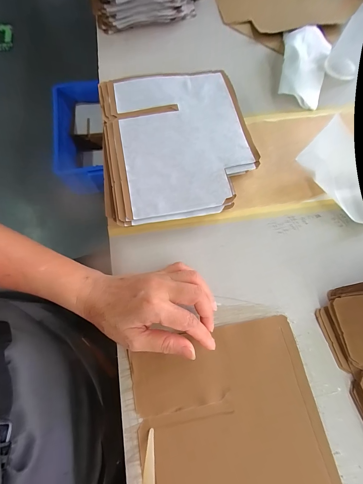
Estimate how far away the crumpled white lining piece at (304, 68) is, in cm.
41.5
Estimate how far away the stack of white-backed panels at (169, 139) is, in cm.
34.8
